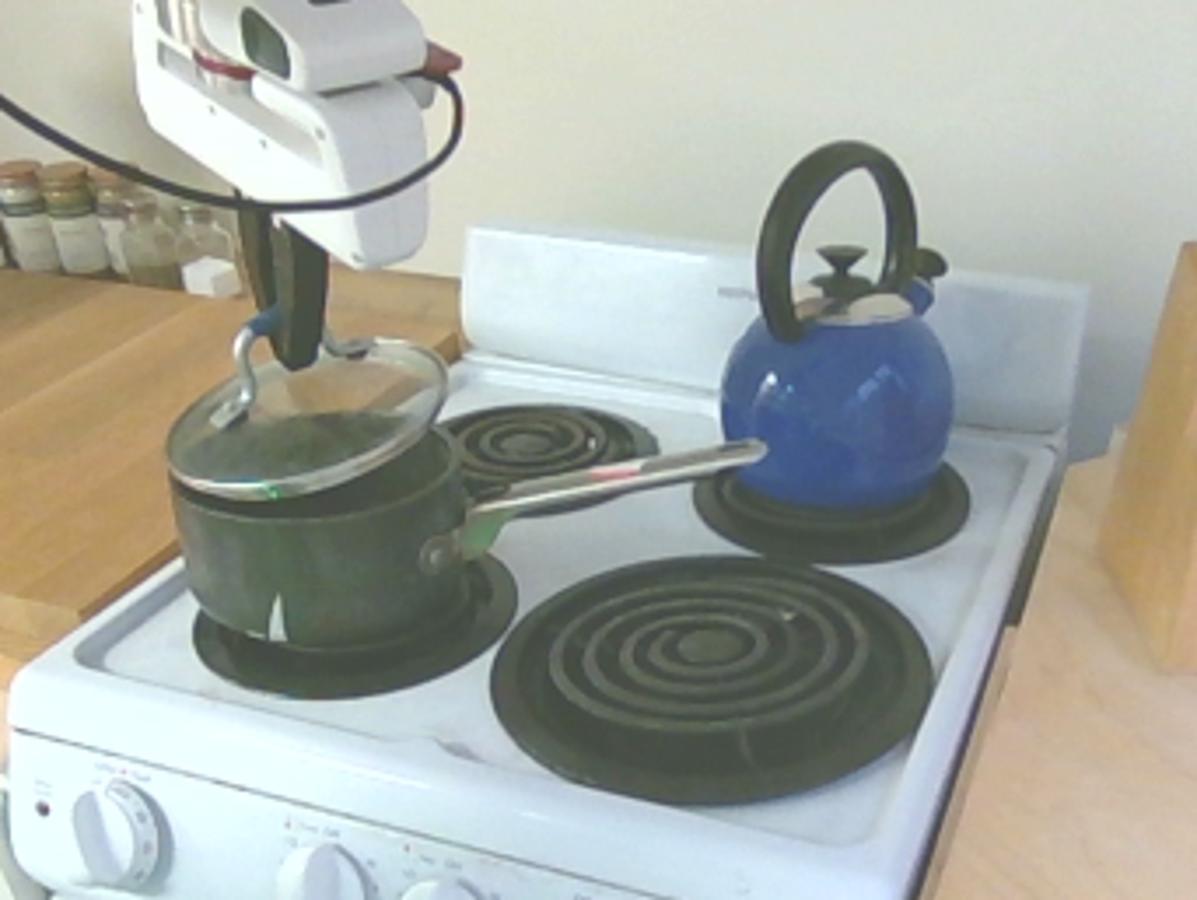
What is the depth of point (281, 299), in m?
0.69
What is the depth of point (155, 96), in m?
0.68
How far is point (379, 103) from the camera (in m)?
0.58
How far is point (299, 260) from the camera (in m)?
0.67
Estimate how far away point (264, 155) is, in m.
0.62
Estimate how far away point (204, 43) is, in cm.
57.8
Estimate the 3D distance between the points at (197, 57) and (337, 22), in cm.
8.8
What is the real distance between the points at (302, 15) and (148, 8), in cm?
14.0
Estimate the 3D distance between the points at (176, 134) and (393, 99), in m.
0.16
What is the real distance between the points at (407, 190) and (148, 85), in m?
0.18
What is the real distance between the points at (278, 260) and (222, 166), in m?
0.05
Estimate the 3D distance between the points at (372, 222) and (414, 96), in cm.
5.7
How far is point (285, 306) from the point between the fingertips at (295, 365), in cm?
4.7
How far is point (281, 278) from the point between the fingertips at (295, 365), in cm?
6.1
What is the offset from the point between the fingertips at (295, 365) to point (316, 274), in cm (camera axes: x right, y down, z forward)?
2.4, -3.7, -4.3
